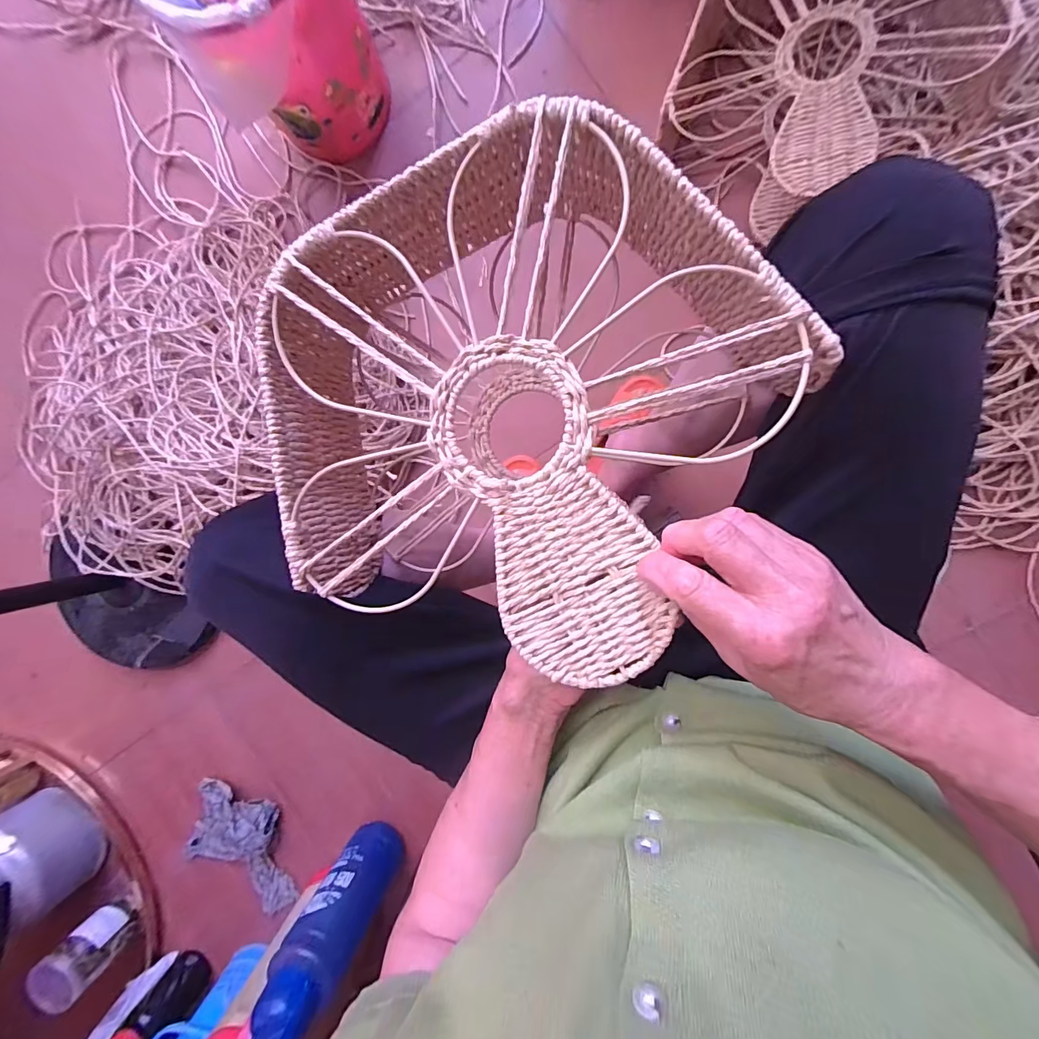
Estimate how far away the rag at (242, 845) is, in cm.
88.5
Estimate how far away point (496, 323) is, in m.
0.278
